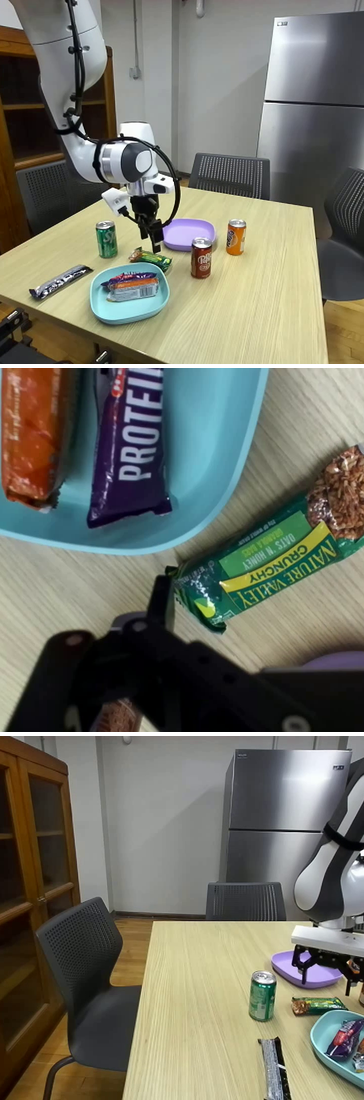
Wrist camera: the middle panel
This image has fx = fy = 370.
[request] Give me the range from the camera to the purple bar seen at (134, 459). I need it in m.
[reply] 0.174 m
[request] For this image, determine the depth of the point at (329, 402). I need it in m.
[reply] 0.186 m
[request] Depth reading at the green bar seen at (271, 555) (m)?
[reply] 0.199 m
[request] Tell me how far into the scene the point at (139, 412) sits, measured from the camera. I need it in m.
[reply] 0.162 m
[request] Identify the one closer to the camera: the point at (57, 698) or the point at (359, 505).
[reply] the point at (57, 698)
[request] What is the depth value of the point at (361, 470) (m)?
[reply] 0.186 m
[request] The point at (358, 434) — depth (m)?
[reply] 0.190 m
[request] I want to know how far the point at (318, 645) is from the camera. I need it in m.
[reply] 0.248 m
